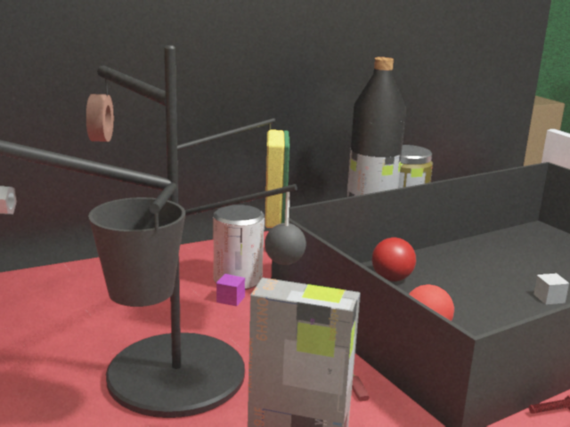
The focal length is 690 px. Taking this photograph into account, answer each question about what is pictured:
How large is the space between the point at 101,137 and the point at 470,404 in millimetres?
512

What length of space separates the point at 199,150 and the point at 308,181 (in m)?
0.236

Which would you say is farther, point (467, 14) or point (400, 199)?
point (467, 14)

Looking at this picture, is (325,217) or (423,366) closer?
(423,366)

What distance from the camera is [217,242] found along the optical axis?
1.006 metres

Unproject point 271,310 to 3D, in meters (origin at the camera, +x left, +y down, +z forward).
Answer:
(0.012, 0.088, 0.626)

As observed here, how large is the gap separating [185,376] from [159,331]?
131 millimetres

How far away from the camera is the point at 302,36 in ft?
4.027

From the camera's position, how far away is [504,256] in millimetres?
1166

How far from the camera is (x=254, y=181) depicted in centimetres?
128.4

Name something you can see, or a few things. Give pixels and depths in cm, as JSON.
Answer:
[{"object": "nut", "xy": [4, 200], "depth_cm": 66.7}, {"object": "cup", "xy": [140, 252], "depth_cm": 64.2}, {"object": "bottle", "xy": [377, 133], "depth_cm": 113.8}]

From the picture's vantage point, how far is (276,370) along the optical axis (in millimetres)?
647

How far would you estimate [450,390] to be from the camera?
729 mm

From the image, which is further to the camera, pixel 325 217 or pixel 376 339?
pixel 325 217

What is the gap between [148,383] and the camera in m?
0.778

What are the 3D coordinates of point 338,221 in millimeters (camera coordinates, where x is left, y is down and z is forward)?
(-83, 13, 1067)

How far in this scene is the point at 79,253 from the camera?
3.873ft

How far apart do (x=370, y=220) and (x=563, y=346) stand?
1.298 ft
